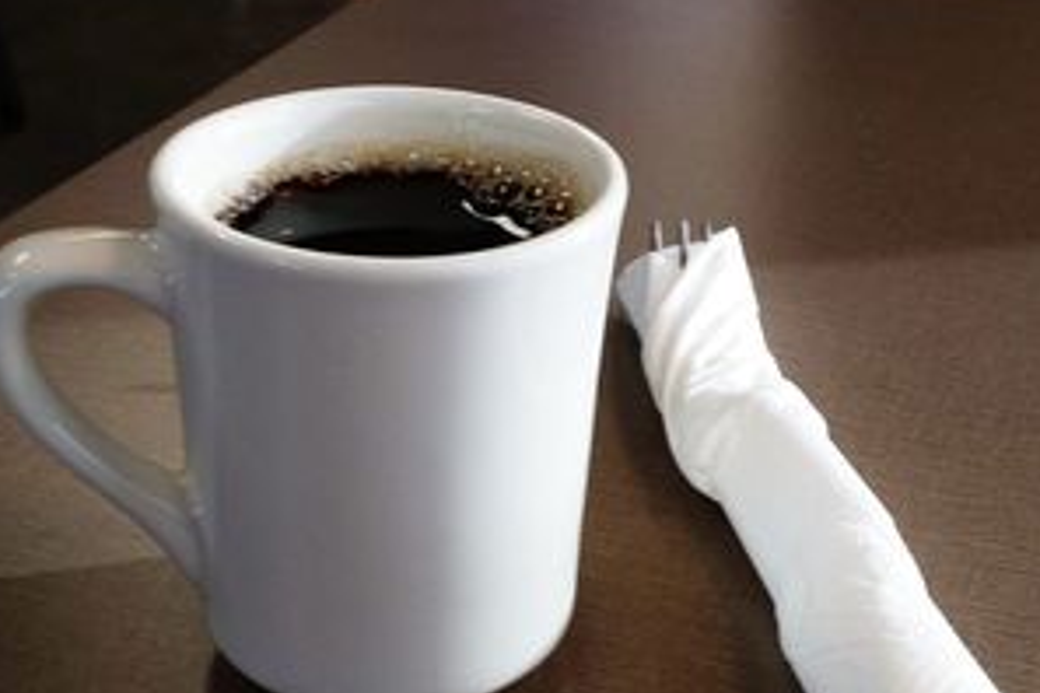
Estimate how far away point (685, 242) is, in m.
0.54
